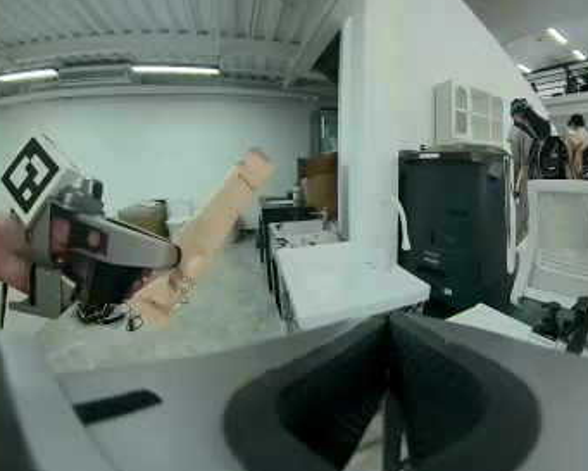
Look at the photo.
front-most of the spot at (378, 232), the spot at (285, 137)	the spot at (378, 232)
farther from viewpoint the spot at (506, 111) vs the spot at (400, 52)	the spot at (506, 111)
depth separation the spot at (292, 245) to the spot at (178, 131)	274 cm
